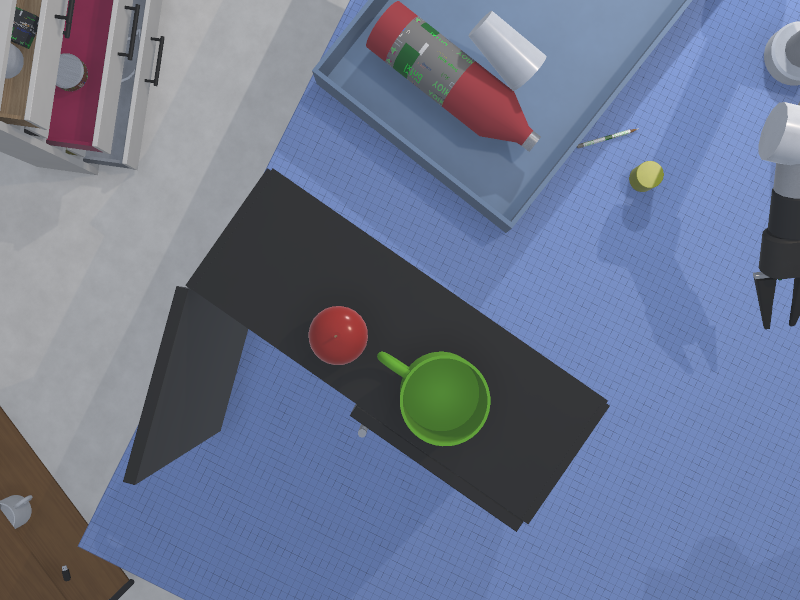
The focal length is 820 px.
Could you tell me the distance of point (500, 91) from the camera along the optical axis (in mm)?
1278

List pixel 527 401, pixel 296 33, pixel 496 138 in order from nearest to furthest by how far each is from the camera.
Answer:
pixel 527 401, pixel 496 138, pixel 296 33

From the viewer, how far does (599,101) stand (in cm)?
136.0

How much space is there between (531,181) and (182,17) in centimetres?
134.4

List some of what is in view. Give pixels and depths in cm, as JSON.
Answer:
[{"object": "cup", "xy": [506, 50], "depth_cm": 124.5}, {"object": "bottle", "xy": [449, 76], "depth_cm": 127.4}]

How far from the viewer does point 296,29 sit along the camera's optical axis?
2.255 metres

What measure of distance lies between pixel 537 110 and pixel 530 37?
122mm

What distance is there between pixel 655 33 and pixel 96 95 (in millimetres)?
1333

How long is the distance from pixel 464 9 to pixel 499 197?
318 mm

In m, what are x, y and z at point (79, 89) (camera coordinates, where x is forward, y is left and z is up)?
(2.007, 0.783, 0.514)

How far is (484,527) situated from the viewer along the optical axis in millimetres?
1349

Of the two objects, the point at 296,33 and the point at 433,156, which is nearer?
the point at 433,156

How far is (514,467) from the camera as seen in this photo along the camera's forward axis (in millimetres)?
913

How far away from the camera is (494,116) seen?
4.186 ft

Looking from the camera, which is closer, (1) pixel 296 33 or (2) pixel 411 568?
(2) pixel 411 568

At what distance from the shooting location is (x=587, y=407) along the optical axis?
35.99 inches

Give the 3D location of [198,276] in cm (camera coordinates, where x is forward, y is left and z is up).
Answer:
(91.7, 22.5, 2.6)

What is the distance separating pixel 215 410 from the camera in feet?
4.132
